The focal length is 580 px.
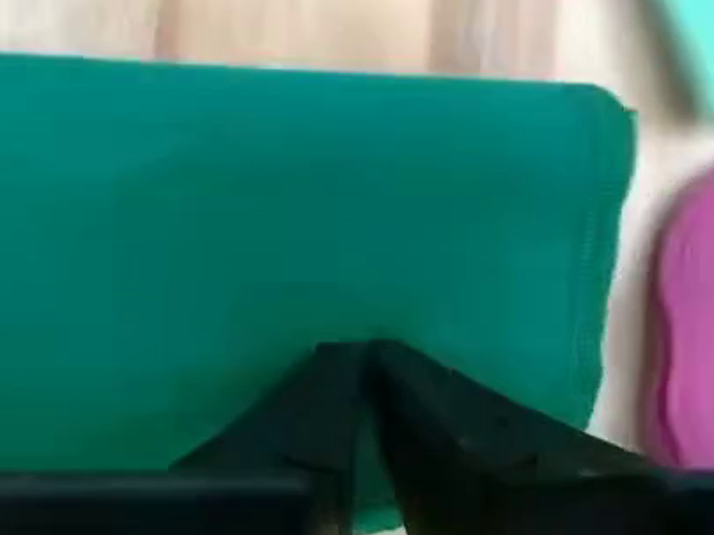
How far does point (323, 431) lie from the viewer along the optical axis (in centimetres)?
6.9

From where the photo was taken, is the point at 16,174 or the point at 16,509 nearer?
the point at 16,509

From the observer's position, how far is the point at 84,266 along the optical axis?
142mm

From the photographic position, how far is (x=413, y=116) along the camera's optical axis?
0.167 m

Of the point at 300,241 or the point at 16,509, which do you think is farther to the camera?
the point at 300,241

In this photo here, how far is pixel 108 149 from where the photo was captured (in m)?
0.146

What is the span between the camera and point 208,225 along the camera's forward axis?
15.1 centimetres

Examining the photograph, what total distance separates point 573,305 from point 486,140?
0.055m

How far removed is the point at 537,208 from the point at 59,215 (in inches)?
5.29

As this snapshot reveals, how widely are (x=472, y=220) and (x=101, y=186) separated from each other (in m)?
0.103

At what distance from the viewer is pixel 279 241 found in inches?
6.11

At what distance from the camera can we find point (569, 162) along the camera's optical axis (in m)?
0.179

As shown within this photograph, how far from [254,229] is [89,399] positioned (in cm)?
6.1

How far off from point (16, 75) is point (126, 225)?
49 millimetres

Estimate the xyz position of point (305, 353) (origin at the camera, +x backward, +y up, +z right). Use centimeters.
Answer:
(-15.4, -2.3, -1.4)

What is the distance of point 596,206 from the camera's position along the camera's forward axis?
0.593 feet

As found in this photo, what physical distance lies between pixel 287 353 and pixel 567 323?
8.3cm

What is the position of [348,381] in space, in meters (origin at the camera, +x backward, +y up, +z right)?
(-0.085, -0.017, -0.002)

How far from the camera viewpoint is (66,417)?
137 mm

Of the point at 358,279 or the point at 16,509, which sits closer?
the point at 16,509

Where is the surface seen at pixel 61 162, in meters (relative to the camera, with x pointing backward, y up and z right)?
(-0.142, 0.028, -0.078)
